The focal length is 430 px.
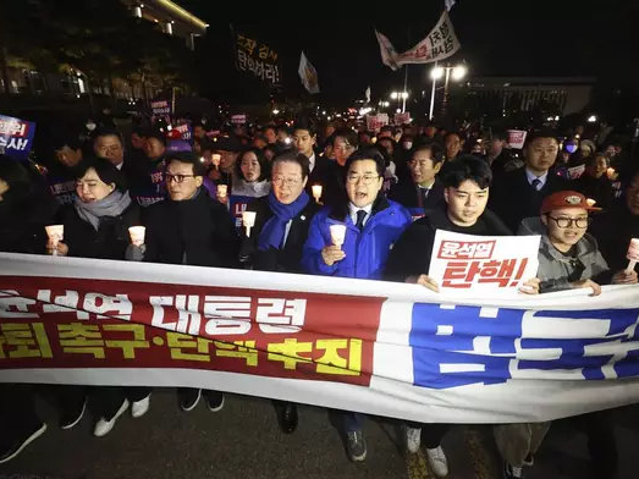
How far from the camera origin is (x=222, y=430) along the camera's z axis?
3591mm

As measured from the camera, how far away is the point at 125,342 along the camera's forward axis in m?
3.01

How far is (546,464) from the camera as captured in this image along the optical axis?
331 centimetres

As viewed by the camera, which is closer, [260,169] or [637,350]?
[637,350]

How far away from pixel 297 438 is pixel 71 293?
204 cm

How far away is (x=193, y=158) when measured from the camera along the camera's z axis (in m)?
3.72

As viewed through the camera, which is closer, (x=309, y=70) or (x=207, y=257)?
(x=207, y=257)

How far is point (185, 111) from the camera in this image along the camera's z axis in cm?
4155

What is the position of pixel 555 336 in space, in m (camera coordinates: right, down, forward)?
(1.51, 0.62, 2.75)

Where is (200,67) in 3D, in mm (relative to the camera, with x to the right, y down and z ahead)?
(-12823, -18571, 46641)

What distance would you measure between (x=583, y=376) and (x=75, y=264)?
3.45m

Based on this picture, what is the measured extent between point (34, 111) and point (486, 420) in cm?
2239

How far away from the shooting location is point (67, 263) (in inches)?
113

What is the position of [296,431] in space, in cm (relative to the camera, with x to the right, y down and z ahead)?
(-19, 160, 359)

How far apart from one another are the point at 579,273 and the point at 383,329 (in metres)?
1.41

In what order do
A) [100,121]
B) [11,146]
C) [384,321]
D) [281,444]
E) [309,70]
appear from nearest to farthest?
[384,321]
[281,444]
[11,146]
[309,70]
[100,121]

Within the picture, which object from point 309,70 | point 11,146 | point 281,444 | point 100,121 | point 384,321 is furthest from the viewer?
point 100,121

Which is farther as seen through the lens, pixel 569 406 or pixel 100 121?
pixel 100 121

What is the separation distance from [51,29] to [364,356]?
29.1 meters

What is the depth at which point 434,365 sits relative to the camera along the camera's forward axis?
111 inches

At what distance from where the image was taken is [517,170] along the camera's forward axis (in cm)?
522

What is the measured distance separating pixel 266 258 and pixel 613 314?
2494mm

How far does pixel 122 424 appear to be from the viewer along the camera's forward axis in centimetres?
365
